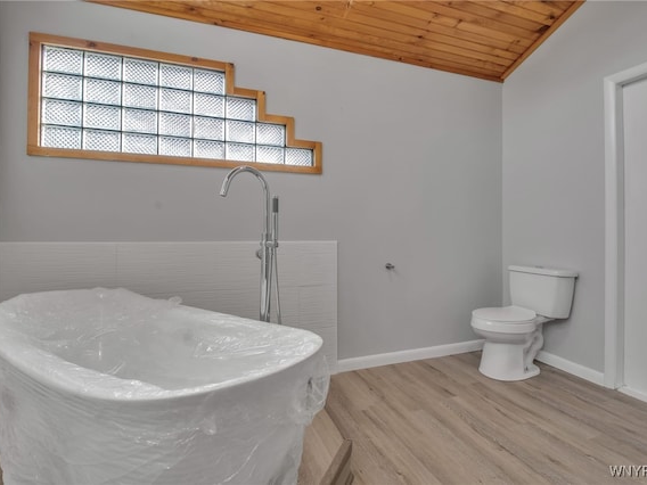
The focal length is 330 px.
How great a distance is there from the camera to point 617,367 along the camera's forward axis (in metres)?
2.10

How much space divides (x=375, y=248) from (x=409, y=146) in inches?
32.2

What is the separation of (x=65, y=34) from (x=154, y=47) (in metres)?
0.44

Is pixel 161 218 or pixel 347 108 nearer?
pixel 161 218

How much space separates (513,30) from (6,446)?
11.6 ft

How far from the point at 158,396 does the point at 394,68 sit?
8.33ft

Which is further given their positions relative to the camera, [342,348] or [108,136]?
[342,348]

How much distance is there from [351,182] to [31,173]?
6.10ft

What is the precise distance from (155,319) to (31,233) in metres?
0.92

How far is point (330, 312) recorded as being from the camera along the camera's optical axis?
228 centimetres

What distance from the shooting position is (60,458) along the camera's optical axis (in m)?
0.82

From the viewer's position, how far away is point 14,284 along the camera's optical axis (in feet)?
5.55

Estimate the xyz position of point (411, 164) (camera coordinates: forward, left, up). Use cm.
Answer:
(253, -66, 59)

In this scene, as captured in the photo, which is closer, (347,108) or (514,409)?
(514,409)

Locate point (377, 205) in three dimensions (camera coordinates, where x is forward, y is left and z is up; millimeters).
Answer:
(2428, -390, 268)

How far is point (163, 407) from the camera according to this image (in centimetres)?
68

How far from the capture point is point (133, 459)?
0.70 m

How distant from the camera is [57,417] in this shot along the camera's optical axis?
78 cm

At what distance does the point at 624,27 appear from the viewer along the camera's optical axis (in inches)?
82.5

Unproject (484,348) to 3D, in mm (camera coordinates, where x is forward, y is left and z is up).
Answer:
(2351, -1117, -740)

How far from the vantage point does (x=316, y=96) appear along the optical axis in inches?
88.6
